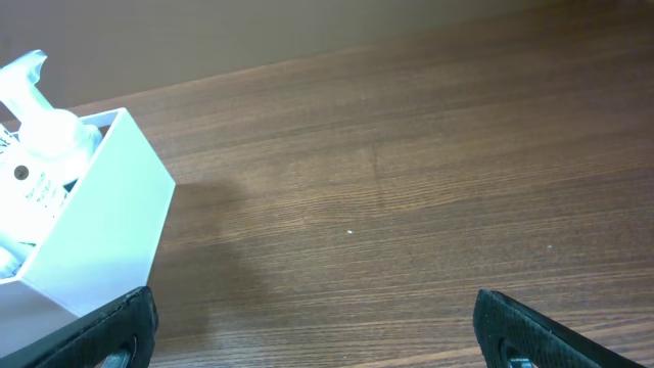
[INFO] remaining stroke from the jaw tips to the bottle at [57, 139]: 17cm
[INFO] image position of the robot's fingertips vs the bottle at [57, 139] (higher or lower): lower
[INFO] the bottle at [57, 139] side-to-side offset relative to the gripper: left by 21cm
